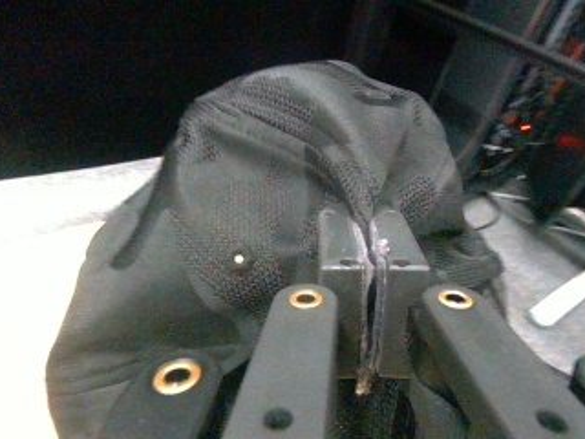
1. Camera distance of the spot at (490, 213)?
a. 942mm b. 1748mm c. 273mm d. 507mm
b
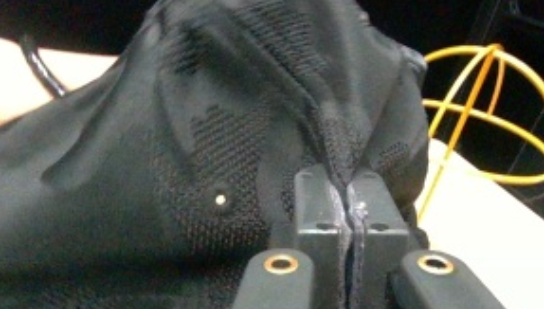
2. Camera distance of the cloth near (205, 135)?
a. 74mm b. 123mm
b
